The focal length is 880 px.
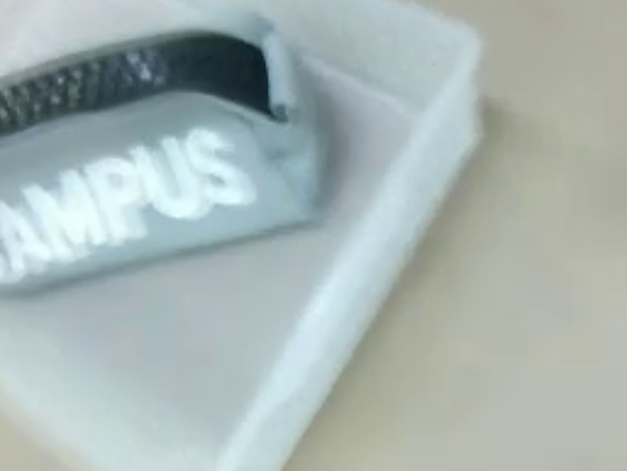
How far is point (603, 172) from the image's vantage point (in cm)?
35.6

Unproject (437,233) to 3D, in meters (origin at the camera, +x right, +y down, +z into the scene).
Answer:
(0.053, -0.002, 0.373)

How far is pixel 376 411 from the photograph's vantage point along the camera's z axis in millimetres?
361

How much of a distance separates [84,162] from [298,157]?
3.56 inches

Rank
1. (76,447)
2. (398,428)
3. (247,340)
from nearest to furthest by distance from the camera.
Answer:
(76,447)
(398,428)
(247,340)

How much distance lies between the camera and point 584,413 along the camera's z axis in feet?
1.088

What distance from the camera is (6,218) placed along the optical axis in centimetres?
38.3

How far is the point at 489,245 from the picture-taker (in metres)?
0.364

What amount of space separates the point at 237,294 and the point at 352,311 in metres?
0.071

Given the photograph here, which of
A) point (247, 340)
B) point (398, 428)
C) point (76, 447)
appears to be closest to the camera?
point (76, 447)

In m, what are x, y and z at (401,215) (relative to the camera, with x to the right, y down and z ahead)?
(0.033, -0.008, 0.333)

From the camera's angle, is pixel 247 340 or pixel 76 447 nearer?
pixel 76 447

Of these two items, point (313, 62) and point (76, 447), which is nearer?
point (76, 447)

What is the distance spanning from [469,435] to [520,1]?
19.7 centimetres

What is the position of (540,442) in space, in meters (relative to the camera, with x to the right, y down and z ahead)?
(0.091, 0.081, 0.334)

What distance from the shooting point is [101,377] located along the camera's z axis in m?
0.408

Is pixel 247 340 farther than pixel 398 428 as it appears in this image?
Yes

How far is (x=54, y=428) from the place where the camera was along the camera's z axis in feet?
1.069

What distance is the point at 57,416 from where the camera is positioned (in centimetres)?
33.0

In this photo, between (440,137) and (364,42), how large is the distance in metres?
0.060

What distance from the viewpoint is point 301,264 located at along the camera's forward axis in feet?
1.279

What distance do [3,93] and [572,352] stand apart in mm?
256

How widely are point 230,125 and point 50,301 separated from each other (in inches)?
6.04
